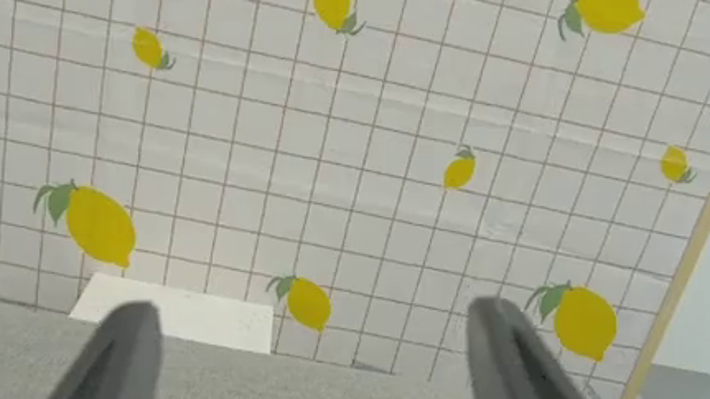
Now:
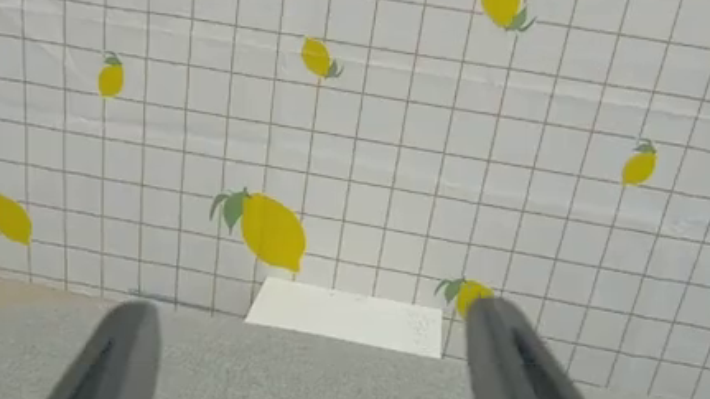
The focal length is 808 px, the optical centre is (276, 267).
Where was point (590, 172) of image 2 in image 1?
[415, 175]
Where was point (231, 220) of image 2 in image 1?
[56, 213]
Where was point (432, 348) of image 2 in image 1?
[262, 345]
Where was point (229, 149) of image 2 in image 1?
[55, 138]
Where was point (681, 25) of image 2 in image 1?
[498, 38]
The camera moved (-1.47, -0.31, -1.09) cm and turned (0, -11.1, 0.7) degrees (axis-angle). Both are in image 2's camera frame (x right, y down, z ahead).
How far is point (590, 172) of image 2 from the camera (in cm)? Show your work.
Match in image 1: (415, 175)
Lens distortion: small
Corrected for the turn = (415, 175) rotated by (0, 11.1, -0.7) degrees = (583, 167)
Shift in x = 583 - 590 = -7 px, too small to triangulate
Depth by eye ≈ 85.8 cm
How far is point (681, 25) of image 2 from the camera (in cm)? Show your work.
Match in image 1: (498, 38)
Lens distortion: small
Corrected for the turn = (498, 38) rotated by (0, 11.1, -0.7) degrees = (675, 17)
Shift in y = 17 - 25 = -8 px, too small to triangulate
Depth by eye ≈ 78.5 cm
